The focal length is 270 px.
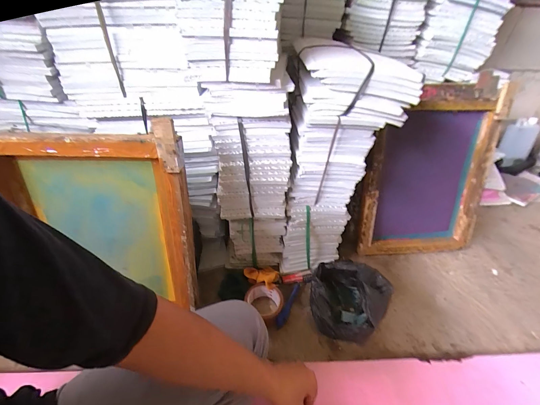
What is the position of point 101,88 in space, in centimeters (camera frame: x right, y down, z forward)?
(-33.1, -22.5, 52.1)

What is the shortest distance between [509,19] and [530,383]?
1025 millimetres

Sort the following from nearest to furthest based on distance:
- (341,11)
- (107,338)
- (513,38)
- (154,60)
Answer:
1. (107,338)
2. (154,60)
3. (341,11)
4. (513,38)

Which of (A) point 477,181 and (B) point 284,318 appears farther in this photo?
(A) point 477,181

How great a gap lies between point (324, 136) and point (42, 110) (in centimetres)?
58.7

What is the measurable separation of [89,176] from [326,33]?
59.4 cm

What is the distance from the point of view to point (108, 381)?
395mm

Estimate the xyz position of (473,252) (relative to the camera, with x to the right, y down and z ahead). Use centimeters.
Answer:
(63.5, 15.6, 82.5)

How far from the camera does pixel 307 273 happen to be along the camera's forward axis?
74.4 centimetres

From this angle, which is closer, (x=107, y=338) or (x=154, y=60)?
(x=107, y=338)

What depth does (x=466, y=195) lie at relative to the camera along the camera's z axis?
77.4 centimetres

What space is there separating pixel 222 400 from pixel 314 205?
1.397 ft

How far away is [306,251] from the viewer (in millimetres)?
739

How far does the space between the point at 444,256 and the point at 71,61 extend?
1044 millimetres

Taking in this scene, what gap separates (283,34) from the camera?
2.000 ft

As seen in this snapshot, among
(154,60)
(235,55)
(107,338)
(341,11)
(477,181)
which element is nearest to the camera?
(107,338)

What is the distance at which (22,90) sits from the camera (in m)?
0.526

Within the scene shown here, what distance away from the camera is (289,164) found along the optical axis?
57.0cm

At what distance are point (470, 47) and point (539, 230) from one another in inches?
25.77

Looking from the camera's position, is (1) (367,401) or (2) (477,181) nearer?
(1) (367,401)

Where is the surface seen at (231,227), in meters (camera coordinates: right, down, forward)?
(-0.098, 0.063, 0.674)

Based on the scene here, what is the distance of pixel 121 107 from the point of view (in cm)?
54.5

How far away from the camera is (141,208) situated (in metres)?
0.530
